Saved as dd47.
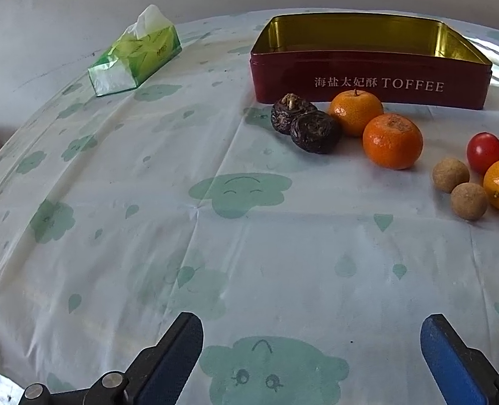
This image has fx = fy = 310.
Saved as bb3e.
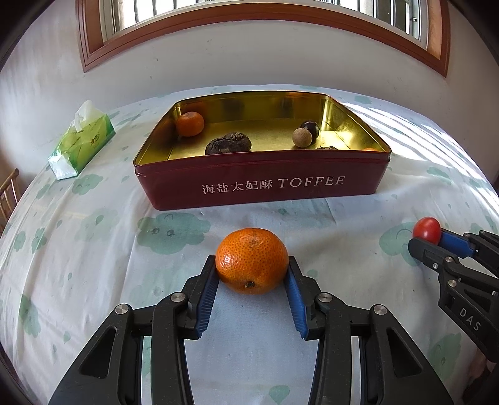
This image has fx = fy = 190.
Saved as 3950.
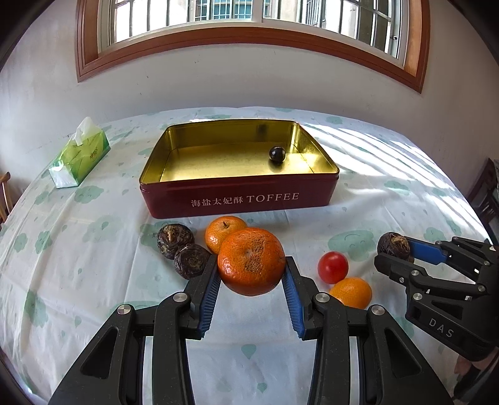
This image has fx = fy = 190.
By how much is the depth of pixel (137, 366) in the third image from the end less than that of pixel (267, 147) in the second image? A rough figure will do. 6 inches
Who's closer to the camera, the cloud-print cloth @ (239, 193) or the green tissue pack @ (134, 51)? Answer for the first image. The cloud-print cloth
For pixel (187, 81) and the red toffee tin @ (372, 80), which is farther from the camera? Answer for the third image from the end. Pixel (187, 81)
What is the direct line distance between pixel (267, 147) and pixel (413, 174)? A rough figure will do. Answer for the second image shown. Approx. 8 inches
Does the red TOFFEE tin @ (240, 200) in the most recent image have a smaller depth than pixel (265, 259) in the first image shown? No
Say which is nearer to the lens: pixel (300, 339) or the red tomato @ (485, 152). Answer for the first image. Pixel (300, 339)
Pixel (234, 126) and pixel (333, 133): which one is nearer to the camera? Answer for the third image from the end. Pixel (333, 133)
